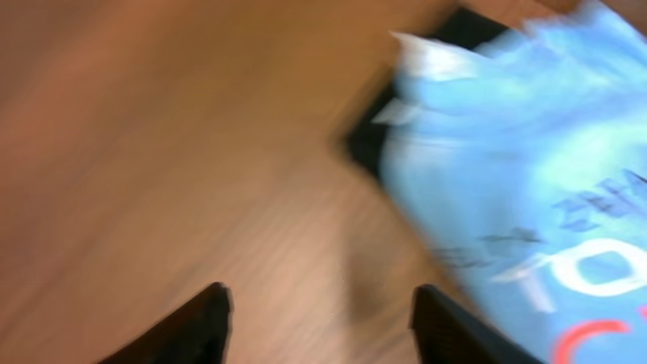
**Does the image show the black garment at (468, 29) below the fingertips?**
no

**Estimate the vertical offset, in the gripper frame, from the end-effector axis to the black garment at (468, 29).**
up 2.9 inches

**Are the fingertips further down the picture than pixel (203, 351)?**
no

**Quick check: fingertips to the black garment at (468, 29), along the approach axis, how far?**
8.0 inches

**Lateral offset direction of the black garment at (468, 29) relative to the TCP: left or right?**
right

